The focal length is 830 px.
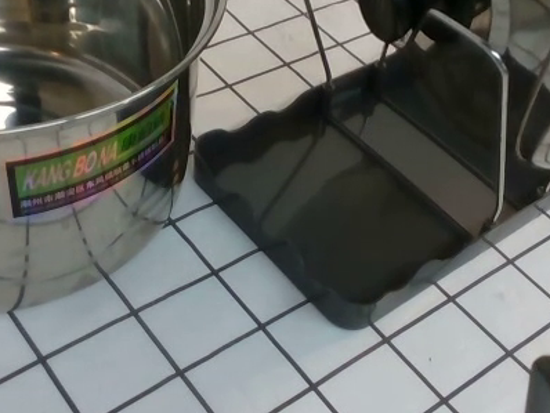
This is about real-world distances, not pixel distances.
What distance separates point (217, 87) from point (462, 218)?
0.176 meters

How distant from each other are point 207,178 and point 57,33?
0.142 meters

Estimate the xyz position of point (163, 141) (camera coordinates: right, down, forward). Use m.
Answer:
(-0.051, -0.030, 0.379)

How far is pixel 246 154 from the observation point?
1.619 ft

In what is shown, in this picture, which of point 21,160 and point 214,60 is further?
point 214,60

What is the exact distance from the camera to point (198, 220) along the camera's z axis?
457 millimetres

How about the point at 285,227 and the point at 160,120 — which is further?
the point at 285,227

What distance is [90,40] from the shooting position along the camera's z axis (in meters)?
0.517

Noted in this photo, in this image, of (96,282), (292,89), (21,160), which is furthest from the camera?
(292,89)

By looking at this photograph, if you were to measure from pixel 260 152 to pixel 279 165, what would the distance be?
0.014 metres

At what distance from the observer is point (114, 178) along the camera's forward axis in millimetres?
362

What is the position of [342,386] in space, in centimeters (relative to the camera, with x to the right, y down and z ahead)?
(3.2, 8.6, 39.8)

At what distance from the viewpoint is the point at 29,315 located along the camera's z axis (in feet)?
1.319

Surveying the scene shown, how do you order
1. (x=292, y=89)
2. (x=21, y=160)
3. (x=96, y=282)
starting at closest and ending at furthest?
(x=21, y=160), (x=96, y=282), (x=292, y=89)

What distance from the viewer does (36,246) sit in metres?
0.367

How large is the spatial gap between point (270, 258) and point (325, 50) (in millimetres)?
192

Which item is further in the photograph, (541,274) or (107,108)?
(541,274)

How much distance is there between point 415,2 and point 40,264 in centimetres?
20.9

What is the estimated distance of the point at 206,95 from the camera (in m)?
0.529

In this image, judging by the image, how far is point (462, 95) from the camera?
432 mm

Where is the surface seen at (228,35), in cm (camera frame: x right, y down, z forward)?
(-3.2, -11.8, 57.4)

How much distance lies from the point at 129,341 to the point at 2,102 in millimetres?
186

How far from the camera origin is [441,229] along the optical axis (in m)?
0.474
